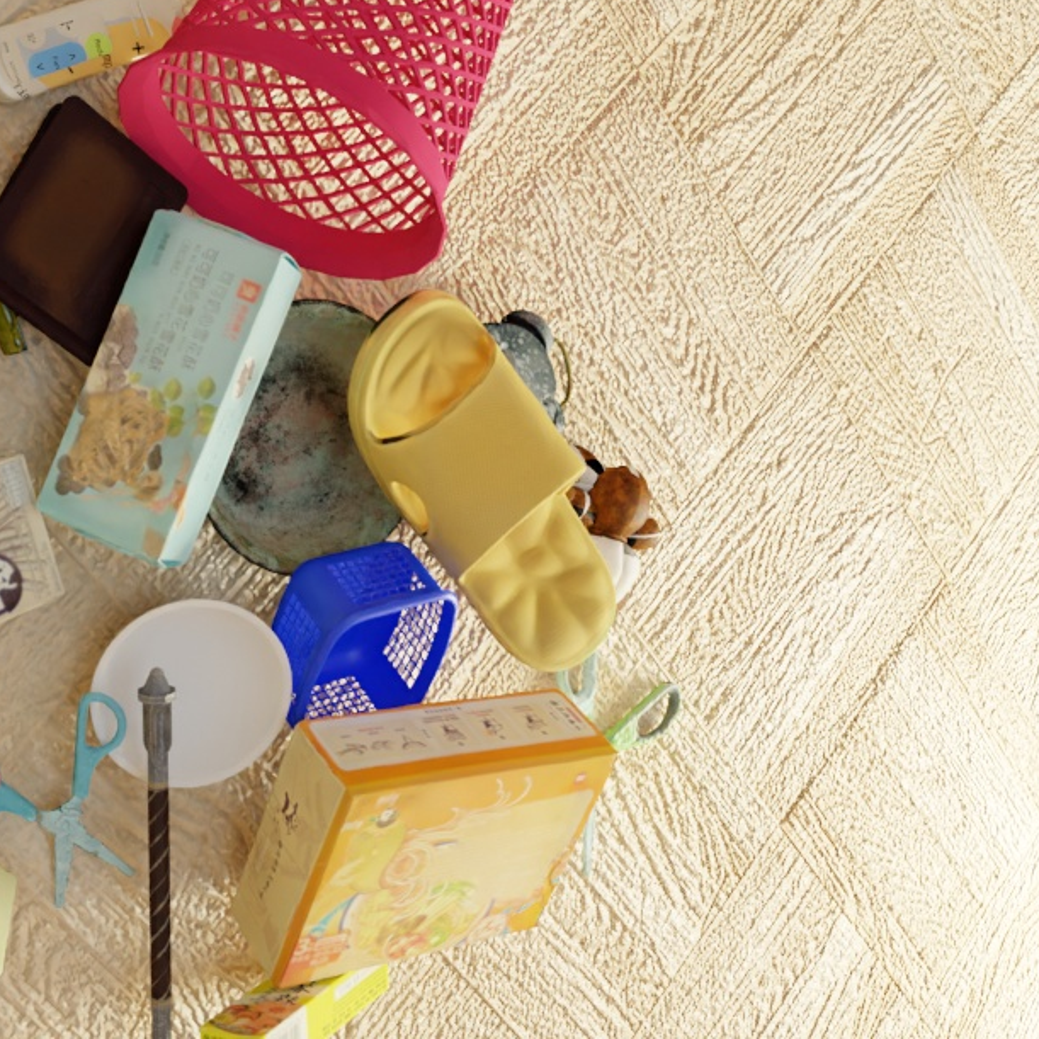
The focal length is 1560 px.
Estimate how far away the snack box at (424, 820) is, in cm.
90.9
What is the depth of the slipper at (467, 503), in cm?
89.4
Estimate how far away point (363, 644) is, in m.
0.860
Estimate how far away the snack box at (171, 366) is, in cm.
81.6
